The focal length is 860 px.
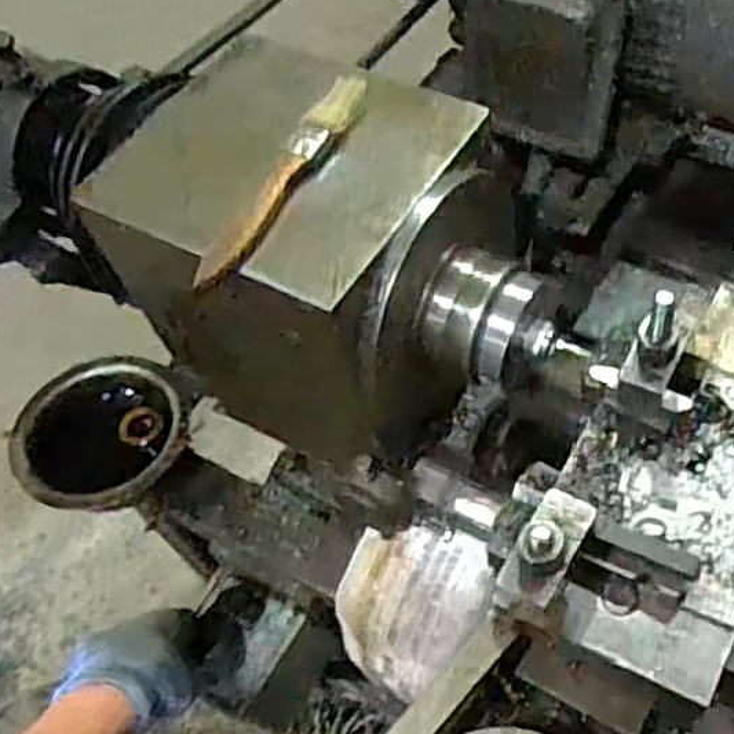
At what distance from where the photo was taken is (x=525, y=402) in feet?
2.275

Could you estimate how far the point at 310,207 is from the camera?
1.475ft

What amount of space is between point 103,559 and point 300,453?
96.6 centimetres

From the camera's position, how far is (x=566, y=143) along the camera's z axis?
63.2cm

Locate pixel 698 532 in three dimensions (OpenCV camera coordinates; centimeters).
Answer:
(16.7, 8.4, 41.4)

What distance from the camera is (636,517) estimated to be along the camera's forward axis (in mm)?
423

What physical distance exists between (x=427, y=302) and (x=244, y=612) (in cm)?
34.7

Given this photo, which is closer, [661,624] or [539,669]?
[661,624]

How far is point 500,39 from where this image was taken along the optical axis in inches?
25.10

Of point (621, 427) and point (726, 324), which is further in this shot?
point (726, 324)

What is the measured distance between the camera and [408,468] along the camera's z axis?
1.786 feet

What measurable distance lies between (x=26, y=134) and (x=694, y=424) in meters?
0.444

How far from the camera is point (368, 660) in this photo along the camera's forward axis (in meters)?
0.665

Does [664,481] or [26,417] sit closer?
[664,481]

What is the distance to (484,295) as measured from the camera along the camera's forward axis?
45.6 cm

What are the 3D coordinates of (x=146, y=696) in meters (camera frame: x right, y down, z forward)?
(-0.139, 0.213, 0.577)

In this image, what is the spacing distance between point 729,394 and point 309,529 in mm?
358

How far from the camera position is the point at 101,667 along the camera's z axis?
592 millimetres

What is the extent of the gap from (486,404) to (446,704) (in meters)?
0.237

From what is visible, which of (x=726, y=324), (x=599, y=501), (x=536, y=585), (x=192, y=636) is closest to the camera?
(x=536, y=585)

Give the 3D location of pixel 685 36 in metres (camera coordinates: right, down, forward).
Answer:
(0.231, -0.239, 0.607)

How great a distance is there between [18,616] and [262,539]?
96.1cm

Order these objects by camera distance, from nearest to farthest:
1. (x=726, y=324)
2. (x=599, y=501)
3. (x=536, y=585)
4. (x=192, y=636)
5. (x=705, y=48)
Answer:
(x=536, y=585), (x=599, y=501), (x=726, y=324), (x=705, y=48), (x=192, y=636)
